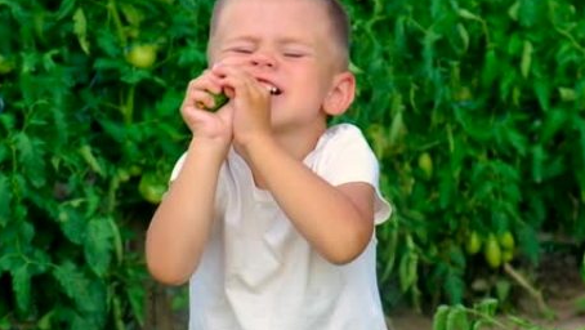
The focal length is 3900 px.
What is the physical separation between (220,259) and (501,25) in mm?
4686

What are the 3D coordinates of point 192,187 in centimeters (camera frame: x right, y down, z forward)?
(-17, 4, 653)

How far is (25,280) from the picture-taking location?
9.10 meters

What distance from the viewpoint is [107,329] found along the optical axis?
34.0 ft

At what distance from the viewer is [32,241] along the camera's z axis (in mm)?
9410

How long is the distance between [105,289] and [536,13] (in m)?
2.35

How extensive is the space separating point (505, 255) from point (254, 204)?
16.8ft

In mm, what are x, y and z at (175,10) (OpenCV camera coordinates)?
(-293, -387, 9806)

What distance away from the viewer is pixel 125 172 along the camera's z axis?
9608 mm

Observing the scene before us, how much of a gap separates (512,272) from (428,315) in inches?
15.6

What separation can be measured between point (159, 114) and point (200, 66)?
157 millimetres

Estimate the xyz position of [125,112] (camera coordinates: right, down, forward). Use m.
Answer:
(-0.41, -0.13, 9.67)

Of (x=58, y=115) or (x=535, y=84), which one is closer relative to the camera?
(x=58, y=115)

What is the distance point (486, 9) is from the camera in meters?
11.6

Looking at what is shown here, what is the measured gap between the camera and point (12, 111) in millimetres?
9310

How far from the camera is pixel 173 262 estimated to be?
663 centimetres

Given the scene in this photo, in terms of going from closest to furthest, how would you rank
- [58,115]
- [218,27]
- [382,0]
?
[218,27] → [58,115] → [382,0]

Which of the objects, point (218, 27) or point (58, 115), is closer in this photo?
point (218, 27)

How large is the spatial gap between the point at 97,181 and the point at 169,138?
25 centimetres

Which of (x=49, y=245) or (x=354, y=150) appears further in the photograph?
(x=49, y=245)

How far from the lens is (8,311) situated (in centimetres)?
956

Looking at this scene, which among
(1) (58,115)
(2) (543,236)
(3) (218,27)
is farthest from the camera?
(2) (543,236)

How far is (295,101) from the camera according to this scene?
6638 millimetres
